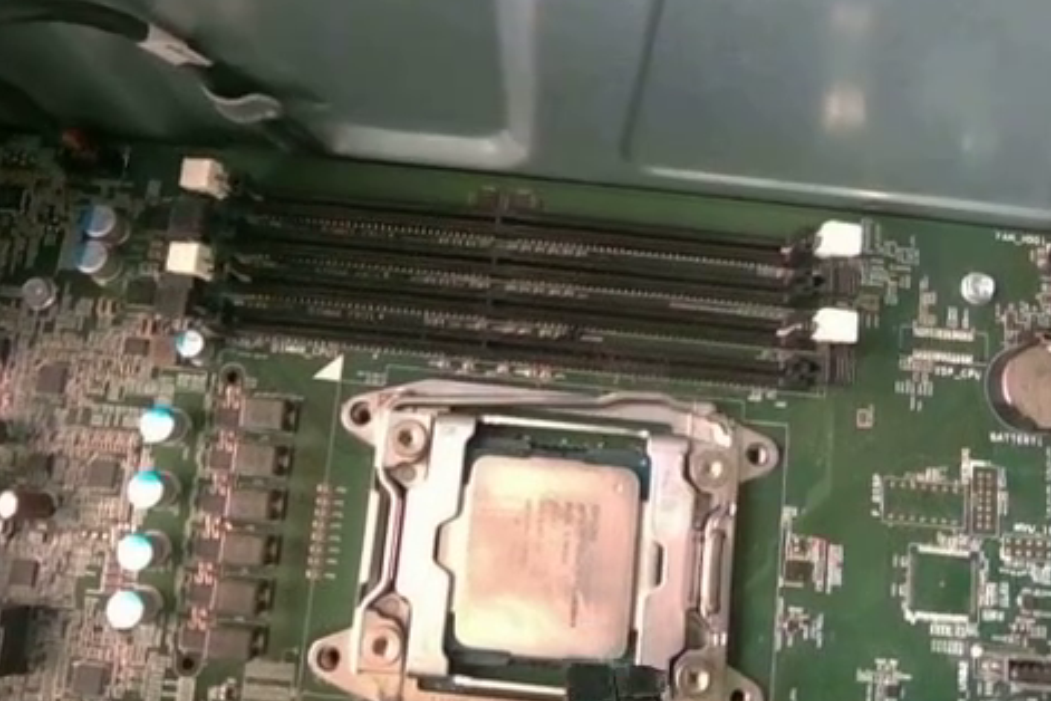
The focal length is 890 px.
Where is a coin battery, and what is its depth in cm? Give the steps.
Location: (1032, 391)
Opposite edges: (1038, 338), (1038, 431)
Apparent size = 431 - 338 = 93 px
Actual size ≈ 2.2 cm
Depth = focal length * actual size / apparent size = 890 * 2.2 / 93 = 21.1 cm
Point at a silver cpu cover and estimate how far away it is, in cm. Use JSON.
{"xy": [425, 539], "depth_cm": 19.8}
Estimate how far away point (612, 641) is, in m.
0.194
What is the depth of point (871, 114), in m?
0.177
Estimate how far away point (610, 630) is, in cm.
19.4
